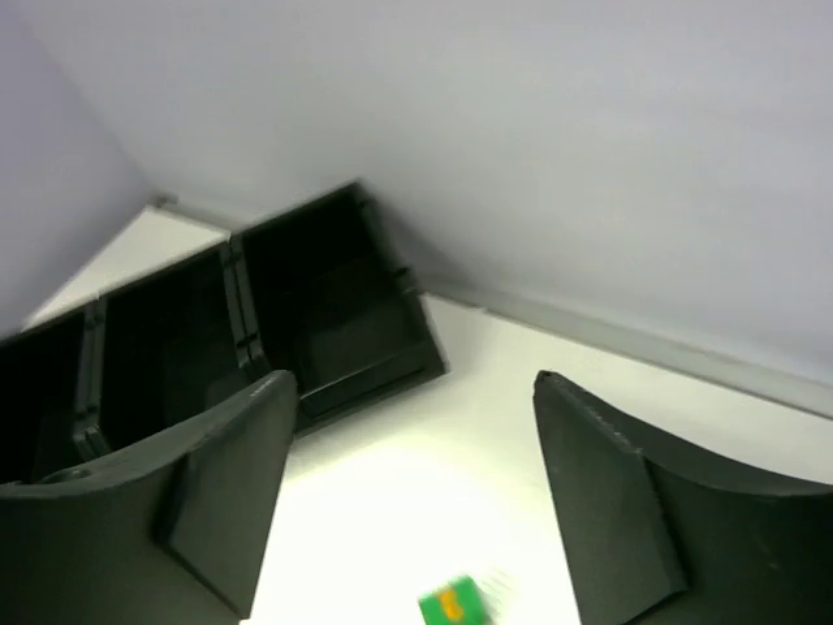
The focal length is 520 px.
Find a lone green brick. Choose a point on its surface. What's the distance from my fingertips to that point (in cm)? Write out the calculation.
Where the fingertips would meet: pixel (412, 382), depth ≈ 14.9 cm
Lone green brick: pixel (452, 604), depth ≈ 27.0 cm
Forward = object depth − fingertip depth = 27.0 − 14.9 = 12.1 cm
Right of the fingertips ≈ 2.1 cm
Down from the fingertips ≈ 13.5 cm
Straight-line distance = √(forward² + right² + down²) = √(12.1² + 2.1² + 13.5²) = 18.3 cm
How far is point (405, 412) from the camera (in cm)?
38.1
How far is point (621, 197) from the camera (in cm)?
30.4
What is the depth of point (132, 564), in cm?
6.7
